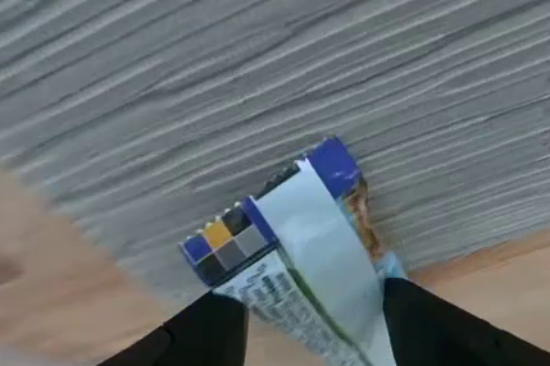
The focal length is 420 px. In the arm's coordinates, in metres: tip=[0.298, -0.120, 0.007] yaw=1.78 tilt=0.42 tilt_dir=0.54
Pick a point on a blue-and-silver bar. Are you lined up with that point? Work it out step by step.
Blue-and-silver bar: pixel (298, 265)
Where the gripper would land: (326, 297)
Error right in the image ≈ -0.008 m
Error up in the image ≈ 0.018 m
Image right, in the arm's axes = (cos(yaw), sin(yaw)) = (cos(1.78), sin(1.78)) = (-0.208, 0.978)
Image up, in the arm's axes = (-sin(yaw), cos(yaw)) = (-0.978, -0.208)
Move = error right × image right + error up × image up = -0.008 × (-0.208, 0.978) + 0.018 × (-0.978, -0.208) = (-0.016, -0.012) m
Target = tip + move = (0.298, -0.120) + (-0.016, -0.012) = (0.282, -0.132) m
Length of the move = √((-0.016)² + (-0.012)²) = 0.02000 m
Lined up (within 0.02 m)? 0.02000 ≥ 0.02, so no
